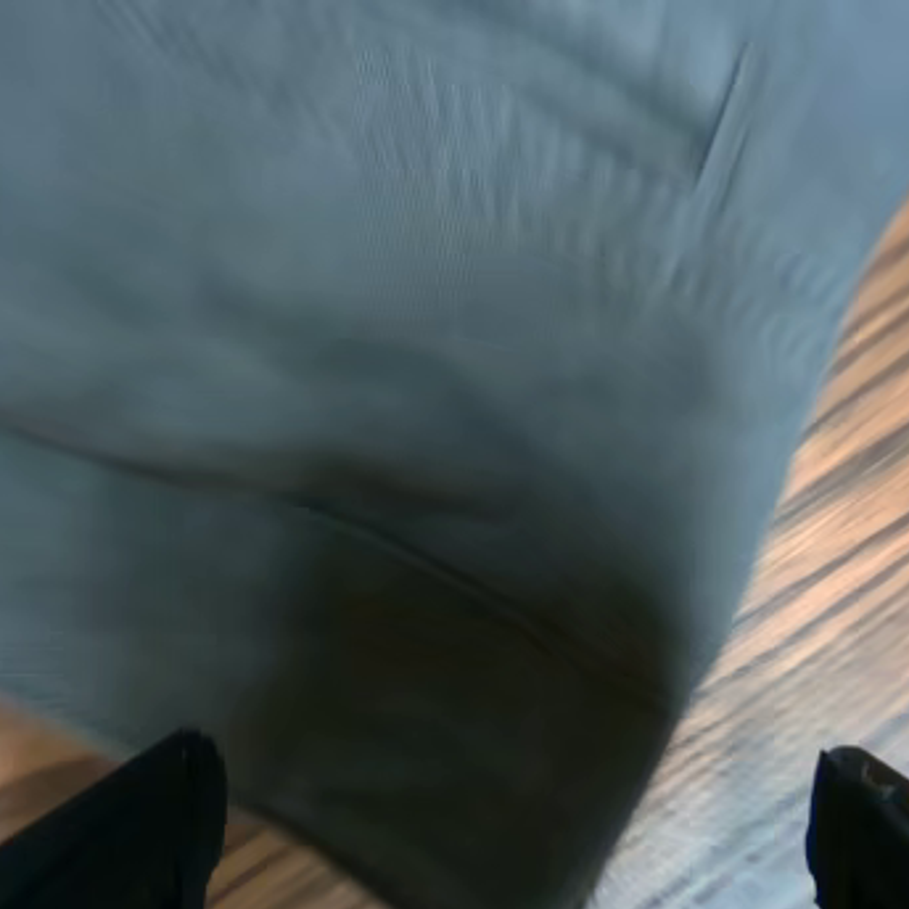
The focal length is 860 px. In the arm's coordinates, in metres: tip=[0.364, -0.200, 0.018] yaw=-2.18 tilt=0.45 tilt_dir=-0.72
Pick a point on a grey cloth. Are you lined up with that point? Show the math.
Grey cloth: at (260, 326)
Where the gripper would land: (507, 719)
Offset right in the picture ≈ -0.034 m
Offset up in the picture ≈ 0.053 m
Picture right, in the arm's axes = (cos(yaw), sin(yaw)) = (cos(-2.18), sin(-2.18)) = (-0.572, -0.820)
Picture up, in the arm's axes = (-sin(yaw), cos(yaw)) = (0.820, -0.572)
Move = offset right × picture right + offset up × picture up = -0.034 × (-0.572, -0.820) + 0.053 × (0.820, -0.572) = (0.063, -0.002) m
Goal = tip + move = (0.364, -0.200) + (0.063, -0.002) = (0.427, -0.202) m
Length of the move = √(0.063² + (-0.002)²) = 0.063 m
Lined up (within 0.02 m)? 0.063 ≥ 0.02, so no
